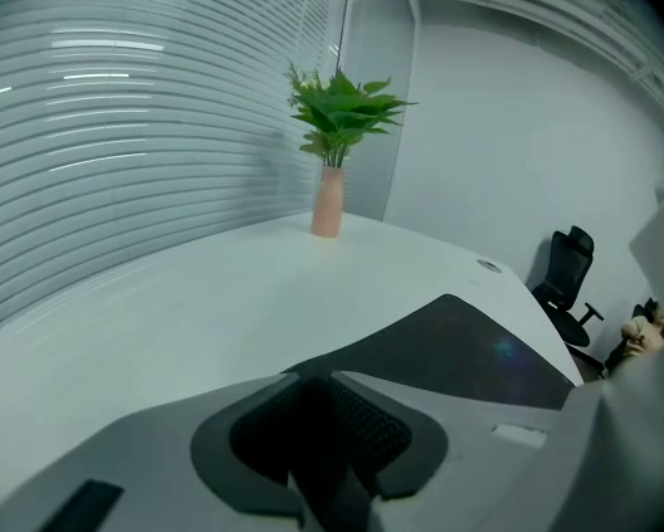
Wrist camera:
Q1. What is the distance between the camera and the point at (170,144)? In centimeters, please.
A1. 20.6 cm.

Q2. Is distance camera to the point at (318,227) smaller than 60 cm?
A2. Yes.

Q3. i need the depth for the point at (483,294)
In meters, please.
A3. 0.273 m.

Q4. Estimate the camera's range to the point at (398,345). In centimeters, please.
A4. 15.7 cm.

